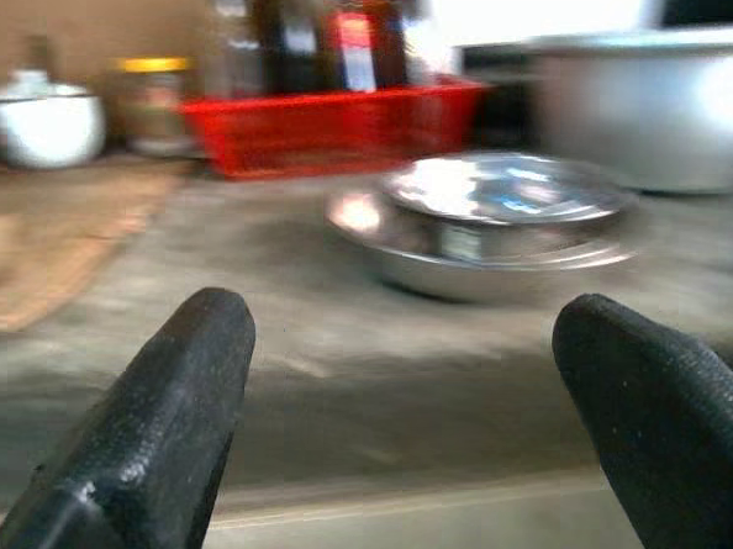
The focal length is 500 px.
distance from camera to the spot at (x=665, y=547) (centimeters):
7.0
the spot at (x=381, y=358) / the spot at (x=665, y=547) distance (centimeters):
17.6
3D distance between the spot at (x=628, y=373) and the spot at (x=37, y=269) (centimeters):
35.7
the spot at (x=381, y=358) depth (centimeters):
24.2
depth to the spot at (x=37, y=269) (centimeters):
32.5
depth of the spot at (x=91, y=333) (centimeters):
26.6
